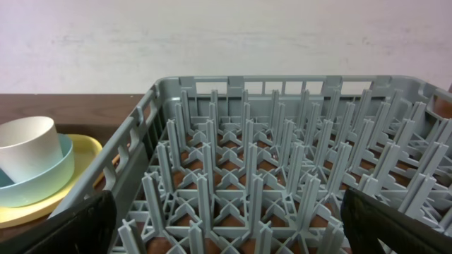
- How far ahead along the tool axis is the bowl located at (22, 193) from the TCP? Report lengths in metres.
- Around 0.146 m
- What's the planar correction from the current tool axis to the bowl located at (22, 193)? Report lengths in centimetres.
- Left 24.8 cm; down 12.1 cm
